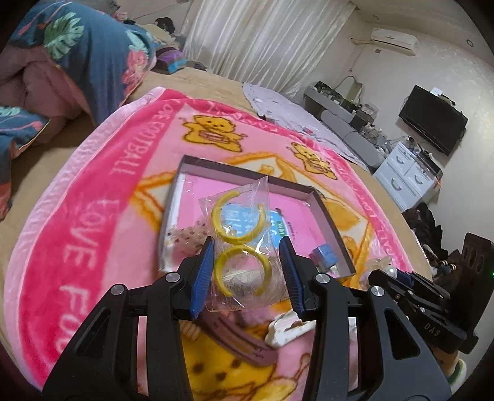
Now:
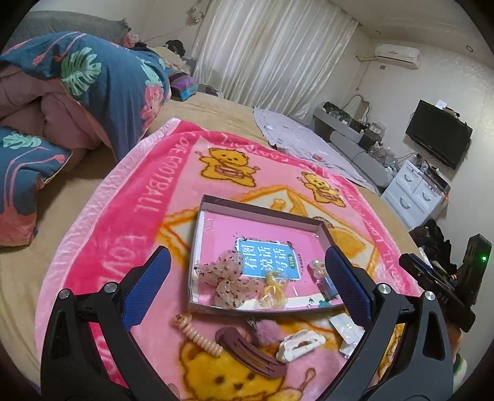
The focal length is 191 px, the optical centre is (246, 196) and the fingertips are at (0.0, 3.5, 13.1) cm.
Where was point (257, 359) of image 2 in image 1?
[243, 343]
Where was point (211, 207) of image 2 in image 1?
[192, 169]
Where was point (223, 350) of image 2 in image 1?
[201, 331]
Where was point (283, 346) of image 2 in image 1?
[274, 327]
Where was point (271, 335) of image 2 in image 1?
[258, 313]
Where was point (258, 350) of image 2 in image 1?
[243, 332]
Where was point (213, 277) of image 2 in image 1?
[191, 244]
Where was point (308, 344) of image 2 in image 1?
[303, 325]
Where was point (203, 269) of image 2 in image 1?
[178, 235]
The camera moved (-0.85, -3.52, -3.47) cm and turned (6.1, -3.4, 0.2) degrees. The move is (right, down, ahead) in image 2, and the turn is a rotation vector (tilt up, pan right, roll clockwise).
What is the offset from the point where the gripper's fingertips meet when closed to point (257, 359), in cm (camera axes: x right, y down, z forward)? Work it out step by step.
Match in image 1: (243, 343)
Lens distortion: too large to triangulate
Depth ≈ 18.0 cm
Right of the camera ≈ 1.5 cm
Down from the camera ≈ 21.2 cm
Offset = (right, down, depth) - fingertips = (1.5, 21.2, 18.0) - (0.0, 3.5, 13.1) = (1.5, 17.7, 4.9) cm
Would closing now pinch that exact spot? no
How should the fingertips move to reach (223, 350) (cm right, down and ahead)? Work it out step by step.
Match in image 1: (201, 331)
Lens distortion: too large to triangulate
Depth ≈ 18.3 cm
Right of the camera ≈ -2.9 cm
Down from the camera ≈ 19.6 cm
Offset = (right, down, depth) - fingertips = (-2.9, 19.6, 18.3) - (0.0, 3.5, 13.1) = (-2.9, 16.1, 5.2) cm
Would closing now pinch that exact spot? no
